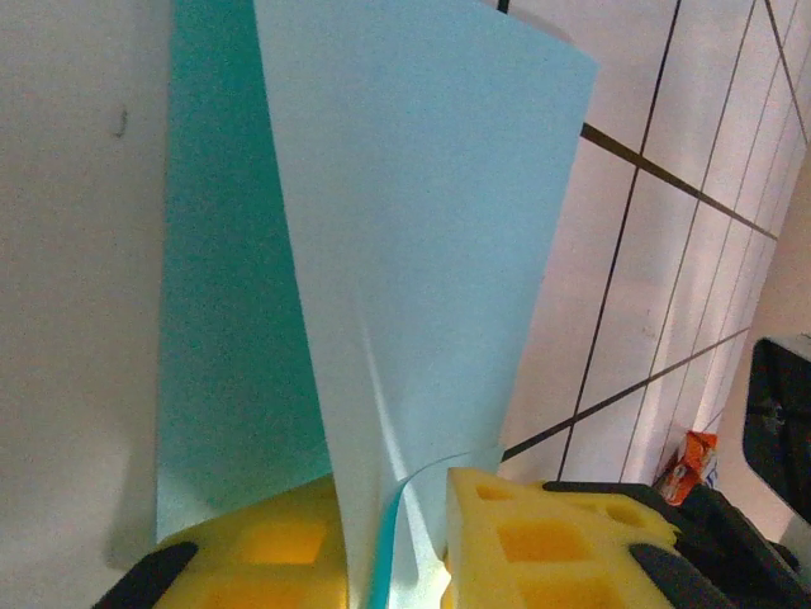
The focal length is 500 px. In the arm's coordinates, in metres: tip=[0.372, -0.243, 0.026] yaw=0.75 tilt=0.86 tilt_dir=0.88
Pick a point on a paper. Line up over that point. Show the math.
Paper: at (426, 117)
Going straight down, the gripper lands at: (371, 466)
Gap right in the picture: about 0.017 m
Gap up in the picture: about 0.065 m
Picture right, in the arm's axes = (cos(yaw), sin(yaw)) = (cos(0.75), sin(0.75)) = (0.732, 0.682)
Picture up, in the arm's axes = (-sin(yaw), cos(yaw)) = (-0.682, 0.732)
Move = gap right * picture right + gap up * picture up = 0.017 * (0.732, 0.682) + 0.065 * (-0.682, 0.732) = (-0.032, 0.059) m
New position = tip + move = (0.372, -0.243) + (-0.032, 0.059) = (0.340, -0.184) m
Length of the move = sqrt((-0.032)^2 + 0.059^2) = 0.067 m
Lined up already (within 0.02 m)? 0.067 >= 0.02, so no
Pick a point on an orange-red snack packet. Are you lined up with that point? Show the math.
Orange-red snack packet: at (693, 468)
Going straight down, the gripper lands at: (371, 466)
Gap right in the picture: about 0.320 m
Gap up in the picture: about -0.185 m
Picture right, in the arm's axes = (cos(yaw), sin(yaw)) = (cos(0.75), sin(0.75)) = (0.732, 0.682)
Picture up, in the arm's axes = (-sin(yaw), cos(yaw)) = (-0.682, 0.732)
Move = gap right * picture right + gap up * picture up = 0.320 * (0.732, 0.682) + (-0.185) * (-0.682, 0.732) = (0.360, 0.083) m
New position = tip + move = (0.372, -0.243) + (0.360, 0.083) = (0.732, -0.160) m
Length of the move = sqrt(0.360^2 + 0.083^2) = 0.369 m
Lined up (within 0.02 m)? 0.369 >= 0.02, so no
